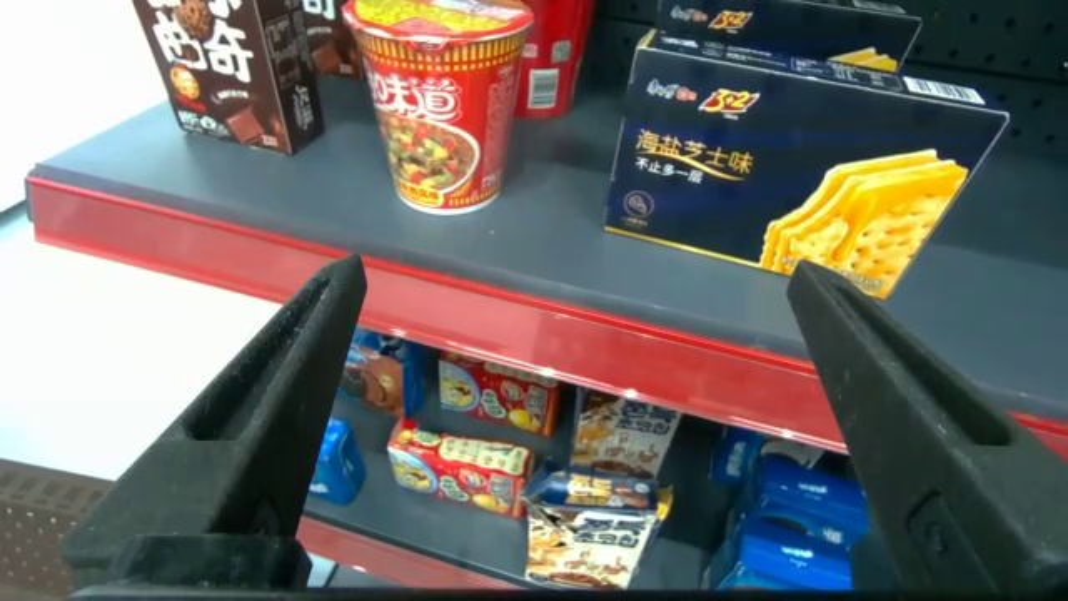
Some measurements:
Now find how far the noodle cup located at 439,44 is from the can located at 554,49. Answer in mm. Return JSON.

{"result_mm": 155}

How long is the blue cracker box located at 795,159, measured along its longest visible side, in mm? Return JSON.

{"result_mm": 158}

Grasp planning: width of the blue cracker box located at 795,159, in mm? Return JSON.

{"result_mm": 107}

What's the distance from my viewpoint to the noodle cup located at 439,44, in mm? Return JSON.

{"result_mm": 251}

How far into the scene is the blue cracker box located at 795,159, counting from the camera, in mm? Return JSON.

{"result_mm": 264}

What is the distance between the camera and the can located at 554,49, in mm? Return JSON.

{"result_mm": 383}

